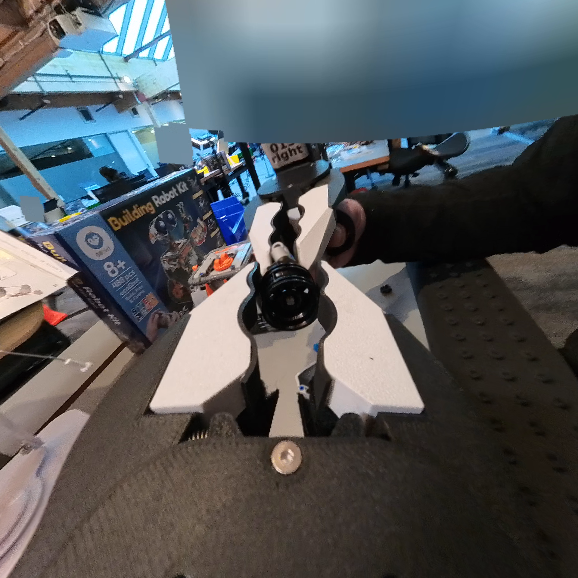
Could you estimate how far the spot at pixel x=414, y=324 is from the camera? Use centimeters. Tell me briefly.
About 30.4 cm from the camera.
Give me the range from the camera to the spot at pixel x=149, y=375. Use centimeters. Tell me briefly.
7.0 cm, roughly.
How much distance separates the camera from the spot at pixel x=41, y=80? Use centimeters. Tell me briefly.
469.7 cm from the camera.
How far into the scene is the spot at pixel x=158, y=271, counting from the camera? Use centimeters. Tell me briefly.
About 41.6 cm.
is the spot at pixel x=19, y=265 more distant from the lens than the spot at pixel x=569, y=553
Yes or no?
yes
The spot at pixel x=149, y=375 and the spot at pixel x=479, y=191: distance? Use centimeters. Tell me briefly.
Looks like 38.0 cm.
